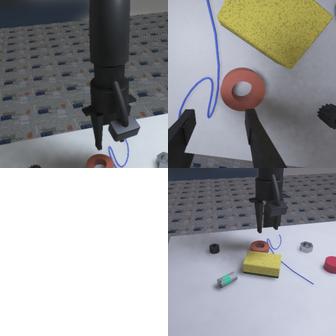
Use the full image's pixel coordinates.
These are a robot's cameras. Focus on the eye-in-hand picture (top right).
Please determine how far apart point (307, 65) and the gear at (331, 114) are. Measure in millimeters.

84 mm

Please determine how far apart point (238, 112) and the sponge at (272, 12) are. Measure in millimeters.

151 mm

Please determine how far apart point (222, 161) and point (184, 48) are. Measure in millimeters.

1667 mm

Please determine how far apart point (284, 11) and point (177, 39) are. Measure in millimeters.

139 mm

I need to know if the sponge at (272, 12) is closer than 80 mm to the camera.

no

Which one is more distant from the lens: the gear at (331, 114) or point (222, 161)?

point (222, 161)

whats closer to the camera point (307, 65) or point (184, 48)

point (184, 48)

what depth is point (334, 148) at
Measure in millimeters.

254 mm

